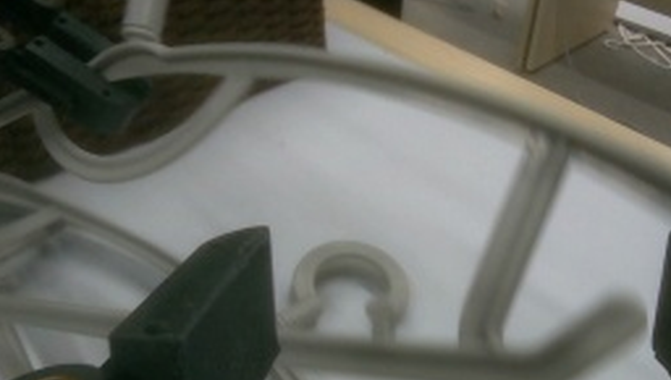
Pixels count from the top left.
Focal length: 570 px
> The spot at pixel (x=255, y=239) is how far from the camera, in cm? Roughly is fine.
9 centimeters
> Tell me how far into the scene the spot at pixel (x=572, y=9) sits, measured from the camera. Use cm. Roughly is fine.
190 centimeters
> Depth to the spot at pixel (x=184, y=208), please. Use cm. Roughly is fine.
40 centimeters
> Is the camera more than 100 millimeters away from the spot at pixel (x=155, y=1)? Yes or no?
yes
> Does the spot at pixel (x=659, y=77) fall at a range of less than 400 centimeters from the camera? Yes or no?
yes
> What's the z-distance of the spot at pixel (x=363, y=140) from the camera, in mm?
458 millimeters
